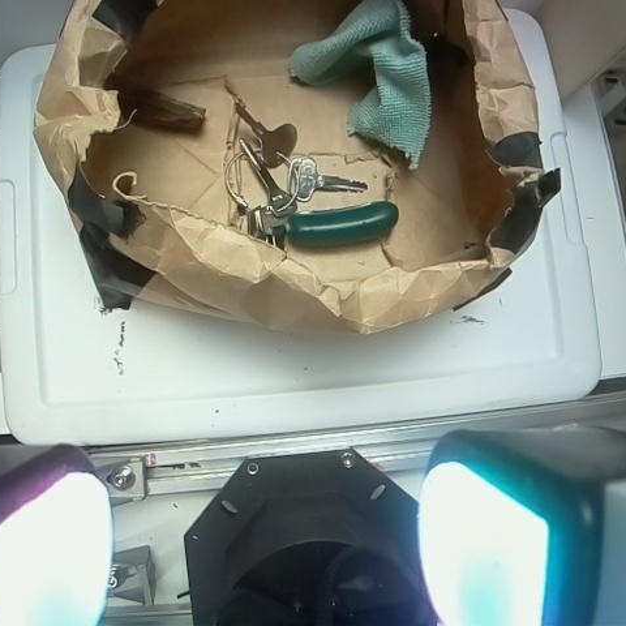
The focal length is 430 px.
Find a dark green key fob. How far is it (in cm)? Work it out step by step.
Pixel: (341, 224)
Edges: (287, 234), (397, 218)
Size in the image = sqrt((397 - 287)^2 + (234 - 218)^2) = 111 px
Real size: about 7.2 cm
Depth = focal length * real size / size in the image = 430 * 7.2 / 111 = 27.9 cm
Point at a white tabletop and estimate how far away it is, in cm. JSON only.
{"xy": [286, 371], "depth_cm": 29.3}
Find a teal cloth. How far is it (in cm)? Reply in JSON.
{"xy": [403, 86], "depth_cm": 25.1}
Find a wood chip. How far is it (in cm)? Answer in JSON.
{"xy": [162, 112], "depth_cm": 28.6}
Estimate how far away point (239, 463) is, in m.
0.288
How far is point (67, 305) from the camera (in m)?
0.300
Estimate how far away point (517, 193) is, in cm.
18.0
